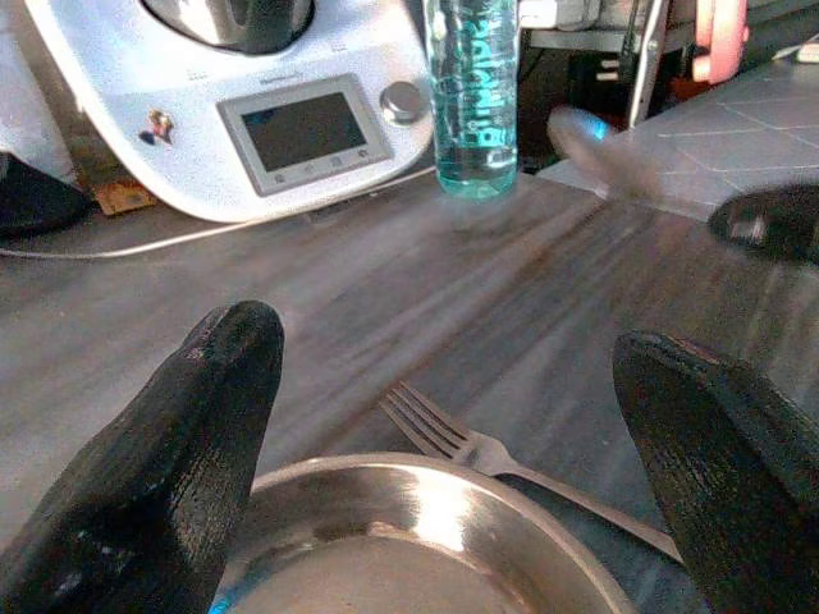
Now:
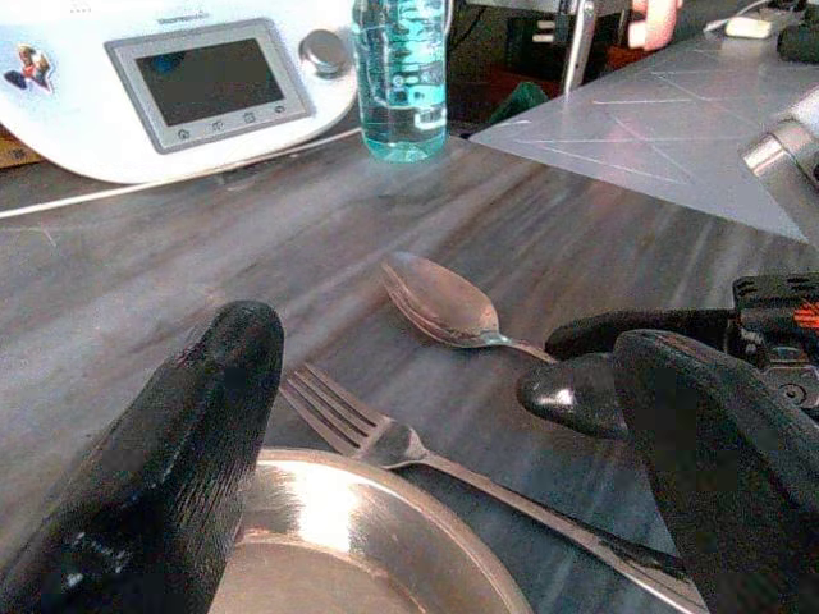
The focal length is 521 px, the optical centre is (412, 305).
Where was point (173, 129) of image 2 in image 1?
[271, 175]
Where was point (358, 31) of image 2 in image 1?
[436, 81]
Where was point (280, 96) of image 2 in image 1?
[363, 141]
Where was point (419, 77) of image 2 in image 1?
[491, 120]
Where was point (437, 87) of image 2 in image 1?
[507, 129]
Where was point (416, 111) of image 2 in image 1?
[489, 151]
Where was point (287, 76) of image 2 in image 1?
[369, 123]
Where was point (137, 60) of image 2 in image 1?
[243, 116]
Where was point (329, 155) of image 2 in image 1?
[406, 193]
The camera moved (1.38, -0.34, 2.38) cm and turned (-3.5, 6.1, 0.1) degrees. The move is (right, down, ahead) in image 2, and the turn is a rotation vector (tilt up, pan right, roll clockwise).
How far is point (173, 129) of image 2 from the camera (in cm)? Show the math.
In image 1: (271, 175)
Lens distortion: small
With the camera's turn undone = (271, 175) rotated by (3.5, -6.1, -0.1) degrees = (206, 136)
Disparity in x = 206 − 173 = 33 px
Pixels from centre = 206 − 412 = -206 px
Depth = (focal length × move right − pixels from centre × move ahead) ÷ disparity = (521 × 1.38 − (-206) × 2.38) ÷ 33 = (718.98 − (-490.28)) ÷ 33 = 1209.26 ÷ 33 = 36.6 cm
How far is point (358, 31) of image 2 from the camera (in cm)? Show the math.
In image 1: (436, 81)
Lens distortion: small
With the camera's turn undone = (436, 81) rotated by (3.5, -6.1, -0.1) degrees = (380, 42)
Disparity in x = 380 − 358 = 22 px
Pixels from centre = 380 − 412 = -32 px
Depth = (focal length × move right − pixels from centre × move ahead) ÷ disparity = (521 × 1.38 − (-32) × 2.38) ÷ 22 = (718.98 − (-76.16)) ÷ 22 = 795.14 ÷ 22 = 36.1 cm
